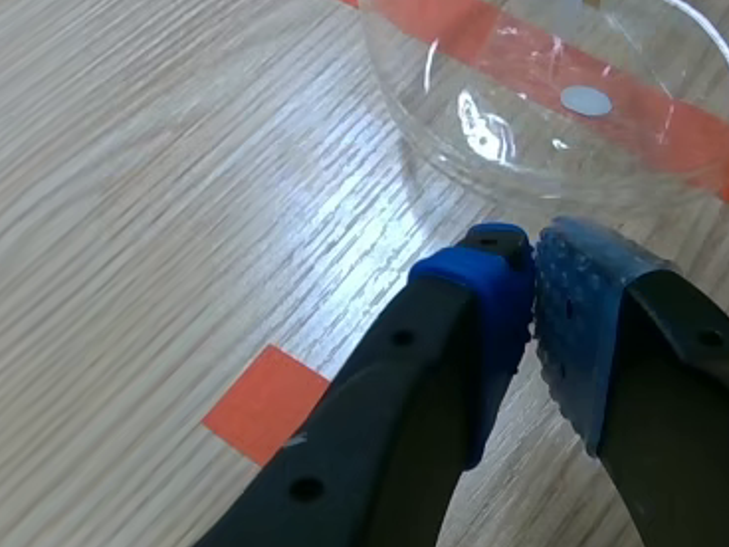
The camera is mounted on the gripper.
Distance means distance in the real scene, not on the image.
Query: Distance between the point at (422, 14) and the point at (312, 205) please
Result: about 0.062 meters
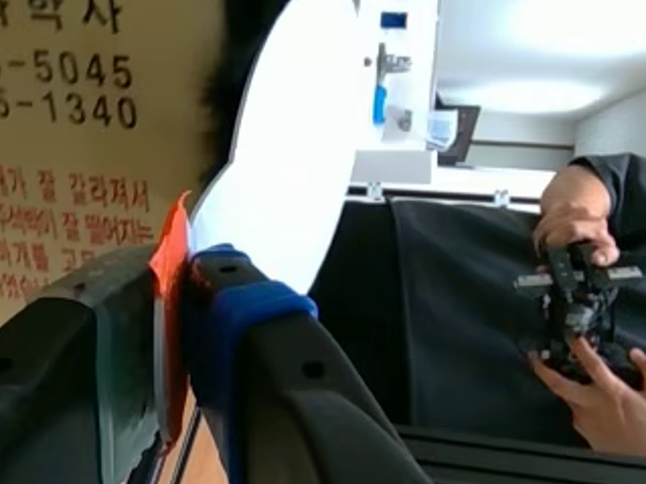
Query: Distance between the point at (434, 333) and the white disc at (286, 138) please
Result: about 0.898 meters
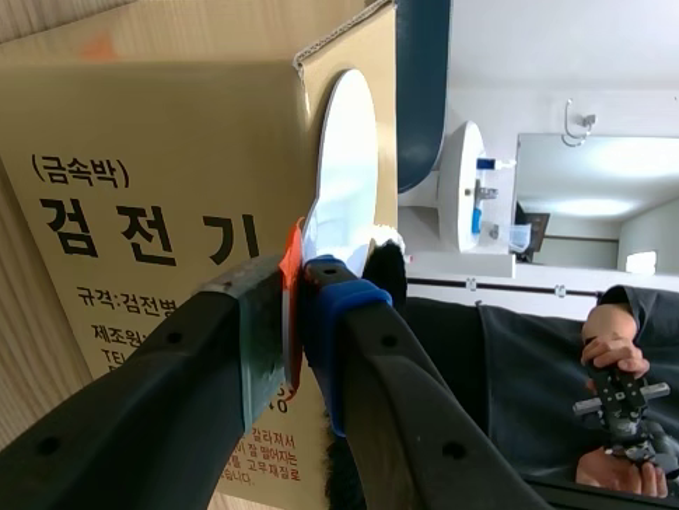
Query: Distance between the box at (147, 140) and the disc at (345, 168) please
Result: about 0.053 meters
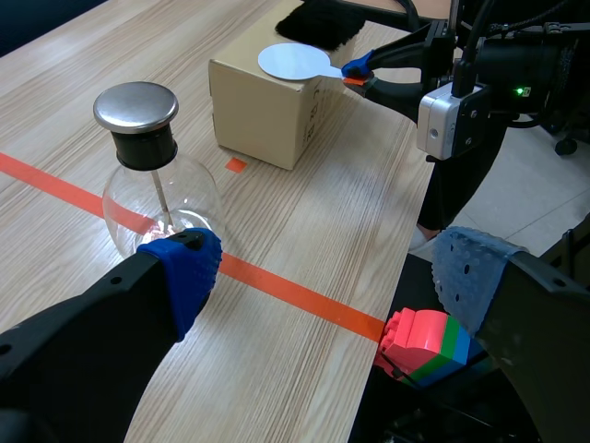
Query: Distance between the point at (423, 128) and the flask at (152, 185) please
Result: about 0.192 meters
